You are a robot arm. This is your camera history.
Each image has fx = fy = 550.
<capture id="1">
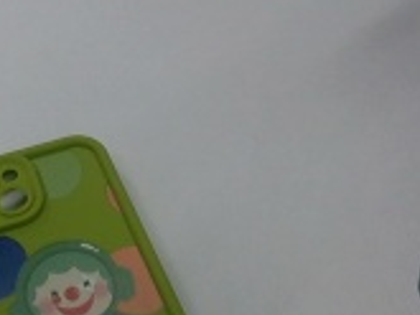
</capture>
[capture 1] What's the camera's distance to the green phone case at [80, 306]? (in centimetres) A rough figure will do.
20 cm
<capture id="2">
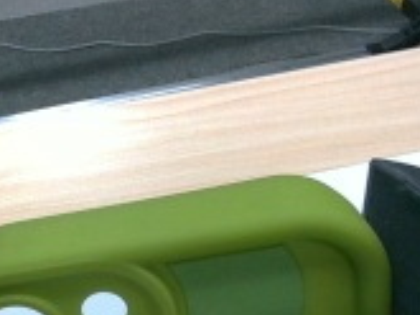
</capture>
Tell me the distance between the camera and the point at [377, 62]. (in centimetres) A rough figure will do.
41 cm
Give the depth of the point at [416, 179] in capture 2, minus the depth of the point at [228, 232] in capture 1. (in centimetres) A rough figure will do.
-16 cm
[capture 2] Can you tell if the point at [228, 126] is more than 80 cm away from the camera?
no
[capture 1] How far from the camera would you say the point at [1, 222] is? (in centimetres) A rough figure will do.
22 cm
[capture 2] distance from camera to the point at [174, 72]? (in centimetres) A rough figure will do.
136 cm
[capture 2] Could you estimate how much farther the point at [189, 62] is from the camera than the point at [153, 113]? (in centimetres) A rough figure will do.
103 cm
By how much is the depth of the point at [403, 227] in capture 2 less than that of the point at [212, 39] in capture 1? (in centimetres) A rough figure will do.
25 cm
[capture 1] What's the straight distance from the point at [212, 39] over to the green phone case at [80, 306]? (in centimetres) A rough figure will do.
20 cm
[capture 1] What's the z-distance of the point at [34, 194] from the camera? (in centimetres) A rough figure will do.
23 cm
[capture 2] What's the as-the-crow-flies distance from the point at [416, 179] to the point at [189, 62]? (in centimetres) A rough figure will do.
132 cm
